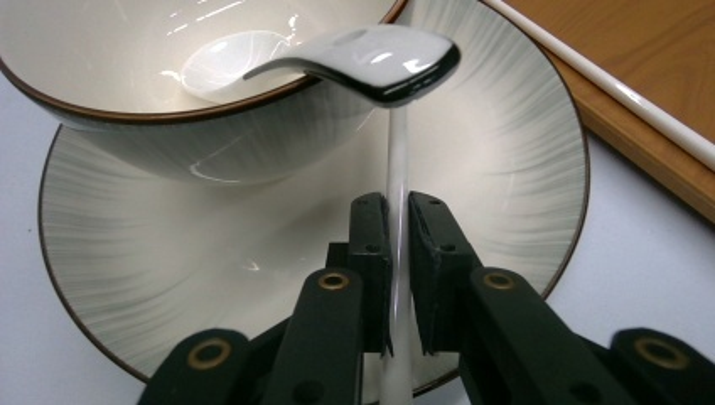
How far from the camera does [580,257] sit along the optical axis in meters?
0.130

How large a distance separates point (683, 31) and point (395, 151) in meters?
0.167

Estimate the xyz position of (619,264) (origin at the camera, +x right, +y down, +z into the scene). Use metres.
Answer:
(0.092, 0.022, 0.128)

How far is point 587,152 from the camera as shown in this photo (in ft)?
0.373

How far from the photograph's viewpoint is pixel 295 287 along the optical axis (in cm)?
12.3

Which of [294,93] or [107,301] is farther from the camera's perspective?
[107,301]

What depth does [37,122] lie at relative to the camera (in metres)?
0.171

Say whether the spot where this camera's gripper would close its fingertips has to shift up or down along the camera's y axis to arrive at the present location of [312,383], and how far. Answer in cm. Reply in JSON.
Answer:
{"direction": "down", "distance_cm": 1.6}

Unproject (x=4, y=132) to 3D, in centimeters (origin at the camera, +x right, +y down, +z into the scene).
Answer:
(-16.4, -3.3, 16.9)

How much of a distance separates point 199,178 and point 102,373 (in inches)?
3.04

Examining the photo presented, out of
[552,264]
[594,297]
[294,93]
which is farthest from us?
[594,297]

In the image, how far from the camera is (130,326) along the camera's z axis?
10.3 cm

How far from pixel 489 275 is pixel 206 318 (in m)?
0.091

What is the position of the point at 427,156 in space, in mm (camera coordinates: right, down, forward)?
(27, -18, 144)

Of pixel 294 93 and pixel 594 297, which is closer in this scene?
pixel 294 93

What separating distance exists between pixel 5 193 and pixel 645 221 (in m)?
0.256

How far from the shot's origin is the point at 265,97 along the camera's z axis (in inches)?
2.89

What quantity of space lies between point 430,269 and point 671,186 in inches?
4.57

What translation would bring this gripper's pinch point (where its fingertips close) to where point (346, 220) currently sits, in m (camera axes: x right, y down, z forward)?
(-0.014, -0.001, 0.021)

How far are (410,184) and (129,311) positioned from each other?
0.331 ft

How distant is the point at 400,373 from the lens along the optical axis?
7.7cm

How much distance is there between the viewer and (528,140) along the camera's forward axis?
0.134m

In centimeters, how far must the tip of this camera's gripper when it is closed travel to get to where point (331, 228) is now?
2.7

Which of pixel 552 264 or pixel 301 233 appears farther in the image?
pixel 301 233

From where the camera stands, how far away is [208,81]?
0.136 meters

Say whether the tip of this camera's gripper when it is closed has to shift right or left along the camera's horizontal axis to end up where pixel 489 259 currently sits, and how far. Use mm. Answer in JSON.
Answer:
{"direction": "right", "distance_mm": 33}

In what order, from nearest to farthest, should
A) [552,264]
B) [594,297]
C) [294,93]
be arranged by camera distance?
1. [294,93]
2. [552,264]
3. [594,297]
